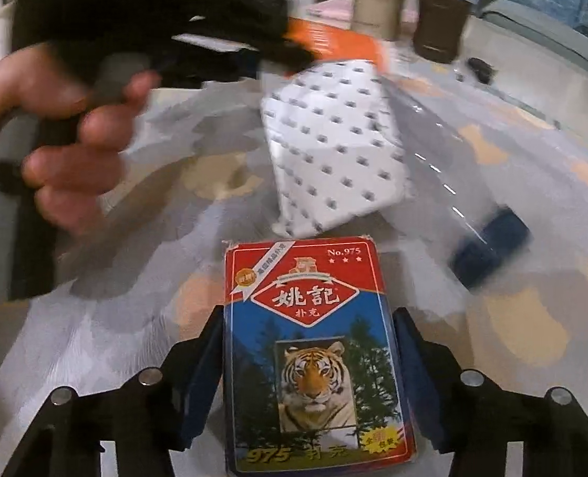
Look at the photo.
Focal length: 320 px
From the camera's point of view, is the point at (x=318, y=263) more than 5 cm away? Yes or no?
yes

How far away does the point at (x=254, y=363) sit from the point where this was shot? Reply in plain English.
Its depth is about 9.9 cm.

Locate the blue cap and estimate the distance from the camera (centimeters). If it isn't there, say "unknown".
(x=488, y=242), 11.8 cm

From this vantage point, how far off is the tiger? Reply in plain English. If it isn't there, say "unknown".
Depth: 10.0 cm.

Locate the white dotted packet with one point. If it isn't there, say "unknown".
(x=336, y=147)

